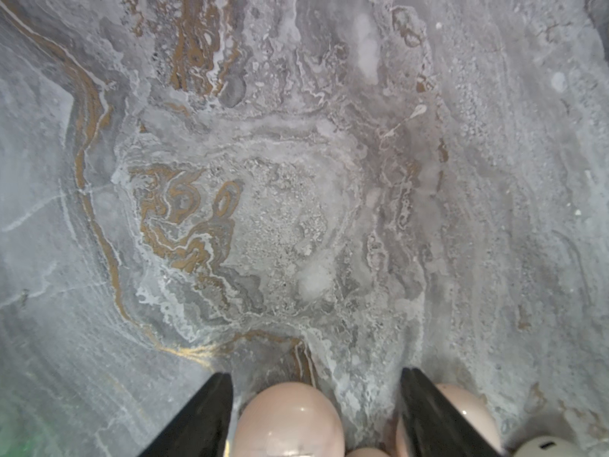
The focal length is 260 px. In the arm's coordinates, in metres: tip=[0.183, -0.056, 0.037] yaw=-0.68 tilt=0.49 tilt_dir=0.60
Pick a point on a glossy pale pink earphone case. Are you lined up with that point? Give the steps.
Glossy pale pink earphone case: pixel (290, 420)
Going straight down, the gripper lands at: (307, 344)
Error right in the image: about -0.009 m
Error up in the image: about -0.024 m
Image right, in the arm's axes = (cos(yaw), sin(yaw)) = (cos(-0.68), sin(-0.68)) = (0.778, -0.629)
Image up, in the arm's axes = (-sin(yaw), cos(yaw)) = (0.629, 0.778)
Move = error right * image right + error up * image up = -0.009 * (0.778, -0.629) + (-0.024) * (0.629, 0.778) = (-0.022, -0.013) m
Goal = tip + move = (0.183, -0.056) + (-0.022, -0.013) = (0.161, -0.069) m
Length of the move = sqrt((-0.022)^2 + (-0.013)^2) = 0.026 m
Lined up (within 0.02 m)? 0.026 >= 0.02, so no
